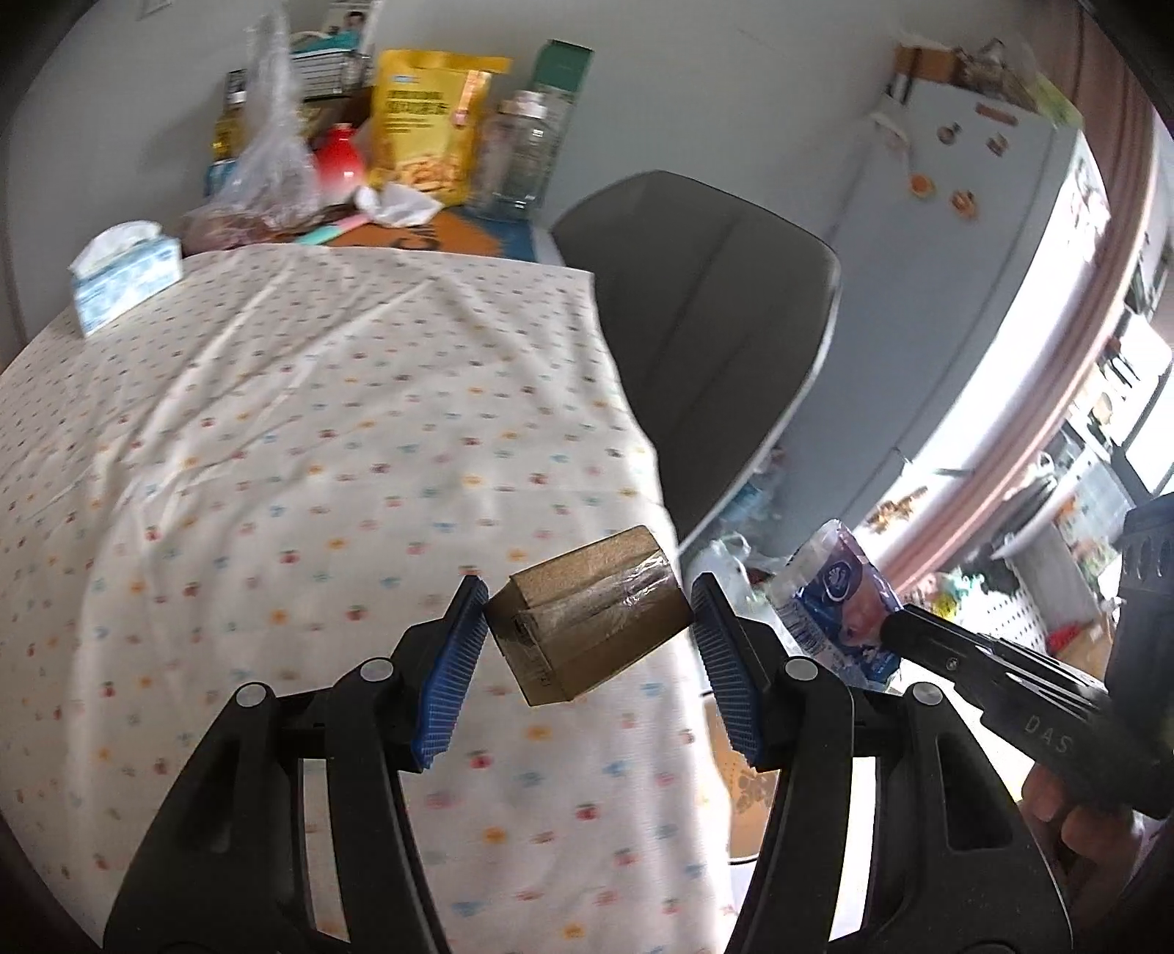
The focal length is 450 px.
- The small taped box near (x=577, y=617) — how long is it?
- It comes to about 4.8 cm.
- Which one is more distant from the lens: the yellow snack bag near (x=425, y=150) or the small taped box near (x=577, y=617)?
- The yellow snack bag is farther.
